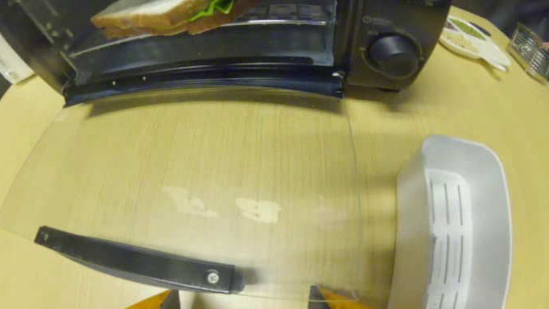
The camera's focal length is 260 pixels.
Prompt: which of the point at x=413, y=53 and the point at x=268, y=92 does the camera see from farther away
Response: The point at x=268, y=92

Prompt: Give the depth of the point at x=197, y=2 relative to the camera. A rough figure will do.
Response: About 15 cm

Prompt: Any idea how far the point at x=355, y=89 is from the point at x=113, y=96? A rough figure will do.
Response: About 22 cm

Prompt: Tell me if the point at x=319, y=184 is nearer to the camera than 7.7 cm. Reply YES or NO.
Response: NO

Prompt: Estimate the distance between the camera and the point at x=246, y=113. A rough figure will do.
Response: About 22 cm

